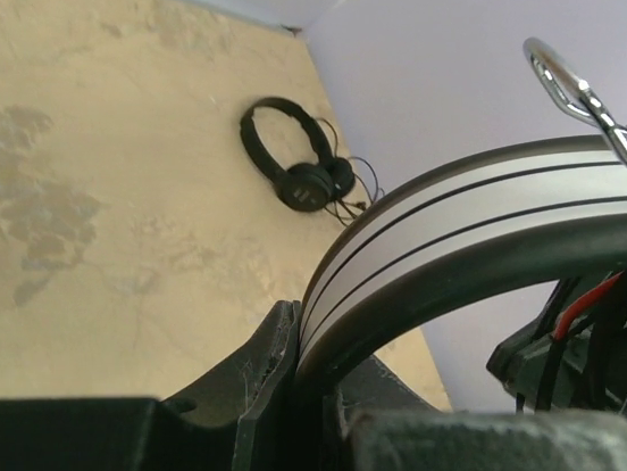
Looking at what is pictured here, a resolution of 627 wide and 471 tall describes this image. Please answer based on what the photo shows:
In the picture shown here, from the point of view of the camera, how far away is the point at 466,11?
0.73m

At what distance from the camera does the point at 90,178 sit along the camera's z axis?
1.483ft

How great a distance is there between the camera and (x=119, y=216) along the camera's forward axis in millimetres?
461

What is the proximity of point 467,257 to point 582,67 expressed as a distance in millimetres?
715

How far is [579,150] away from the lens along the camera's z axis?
8.1cm

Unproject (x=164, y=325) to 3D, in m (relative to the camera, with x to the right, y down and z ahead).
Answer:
(-0.136, 0.083, 0.455)

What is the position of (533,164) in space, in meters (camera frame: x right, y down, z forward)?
(0.037, -0.012, 0.081)

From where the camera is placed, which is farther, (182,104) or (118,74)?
(182,104)

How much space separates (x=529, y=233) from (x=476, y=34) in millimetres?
754

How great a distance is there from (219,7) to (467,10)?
37.1cm

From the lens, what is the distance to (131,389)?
0.41 m

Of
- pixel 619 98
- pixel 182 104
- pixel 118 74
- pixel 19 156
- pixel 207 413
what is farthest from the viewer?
pixel 619 98

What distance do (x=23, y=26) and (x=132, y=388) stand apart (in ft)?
1.11

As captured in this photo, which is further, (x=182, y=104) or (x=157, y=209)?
(x=182, y=104)

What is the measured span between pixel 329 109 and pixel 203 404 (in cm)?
81.8

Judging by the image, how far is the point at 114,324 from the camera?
42.0cm

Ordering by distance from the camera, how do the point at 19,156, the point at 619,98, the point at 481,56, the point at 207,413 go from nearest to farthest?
1. the point at 207,413
2. the point at 19,156
3. the point at 619,98
4. the point at 481,56

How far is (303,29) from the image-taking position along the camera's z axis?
884 mm

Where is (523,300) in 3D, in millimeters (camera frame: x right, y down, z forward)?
(326, 101, 741)

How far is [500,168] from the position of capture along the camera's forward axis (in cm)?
8.2

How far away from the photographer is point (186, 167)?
0.55 metres
